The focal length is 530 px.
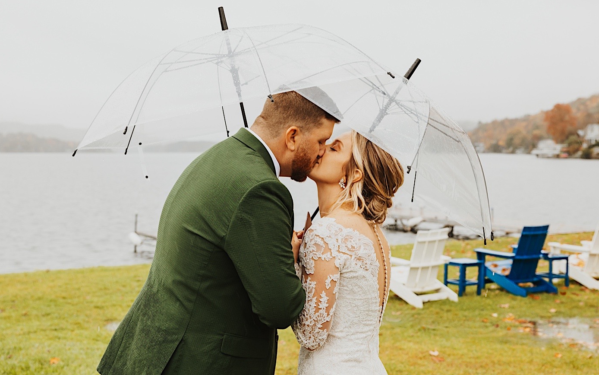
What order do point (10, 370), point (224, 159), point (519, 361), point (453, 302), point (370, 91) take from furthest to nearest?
point (453, 302) → point (519, 361) → point (10, 370) → point (370, 91) → point (224, 159)

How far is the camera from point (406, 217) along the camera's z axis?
121ft

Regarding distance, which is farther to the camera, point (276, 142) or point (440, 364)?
point (440, 364)

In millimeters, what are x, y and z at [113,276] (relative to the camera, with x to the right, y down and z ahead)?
(-4175, 2002, 11761)

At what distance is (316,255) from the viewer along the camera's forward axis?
2581 mm

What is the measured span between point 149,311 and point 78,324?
6046mm

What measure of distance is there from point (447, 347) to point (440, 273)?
5702 mm

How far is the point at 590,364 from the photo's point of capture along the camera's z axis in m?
6.03

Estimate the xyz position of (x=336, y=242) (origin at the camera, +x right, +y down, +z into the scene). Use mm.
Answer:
(185, 272, 2620)

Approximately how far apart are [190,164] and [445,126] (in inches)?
57.4

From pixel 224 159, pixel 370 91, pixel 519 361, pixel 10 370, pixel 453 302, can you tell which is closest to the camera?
pixel 224 159

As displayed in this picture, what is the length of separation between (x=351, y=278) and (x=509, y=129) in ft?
236

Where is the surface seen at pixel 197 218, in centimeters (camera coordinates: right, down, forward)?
(-42, 13, 217)

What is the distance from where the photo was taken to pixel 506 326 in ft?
25.8

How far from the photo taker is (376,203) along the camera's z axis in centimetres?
286

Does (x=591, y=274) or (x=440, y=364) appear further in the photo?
(x=591, y=274)

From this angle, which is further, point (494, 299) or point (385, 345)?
point (494, 299)

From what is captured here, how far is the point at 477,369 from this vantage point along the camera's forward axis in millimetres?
5897

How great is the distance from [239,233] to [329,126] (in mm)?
719

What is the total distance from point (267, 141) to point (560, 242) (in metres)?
16.0

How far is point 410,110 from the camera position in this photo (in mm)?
2725

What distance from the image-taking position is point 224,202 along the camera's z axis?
210 centimetres

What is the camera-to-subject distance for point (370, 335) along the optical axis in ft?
9.45
